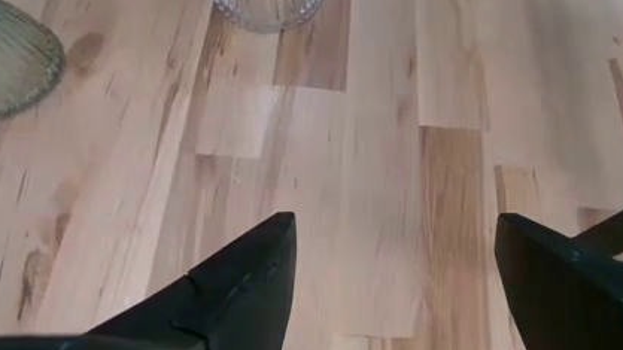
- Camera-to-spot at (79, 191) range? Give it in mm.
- about 257 millimetres
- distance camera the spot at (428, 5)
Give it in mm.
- about 321 millimetres
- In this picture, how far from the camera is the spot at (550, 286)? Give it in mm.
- about 79 millimetres
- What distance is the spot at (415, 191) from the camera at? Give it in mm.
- about 264 millimetres
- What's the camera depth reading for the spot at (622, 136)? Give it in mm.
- about 284 millimetres
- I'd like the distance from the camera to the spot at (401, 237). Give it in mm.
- about 253 millimetres
